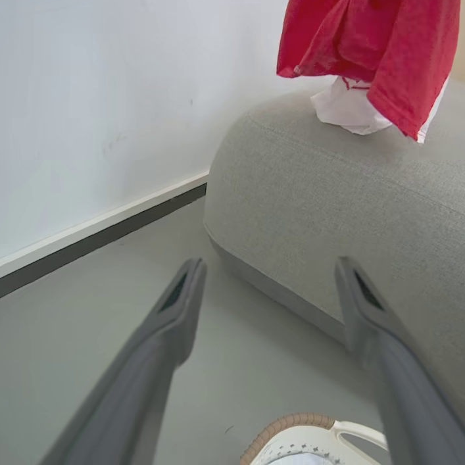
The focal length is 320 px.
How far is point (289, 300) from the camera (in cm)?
53.7
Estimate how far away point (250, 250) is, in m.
0.52
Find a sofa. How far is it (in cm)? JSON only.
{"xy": [399, 221], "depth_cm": 38.5}
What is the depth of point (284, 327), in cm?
57.5
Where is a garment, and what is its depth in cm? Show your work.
Location: (372, 44)
Edge pixels: (279, 46), (450, 68)
Size in the image = √((450 − 279)² + (68 − 46)²) = 172 px
Physical size ≈ 20.2 cm
Distance from the camera = focal length × physical size / size in the image = 320 × 20.2 / 172 = 37.6 cm
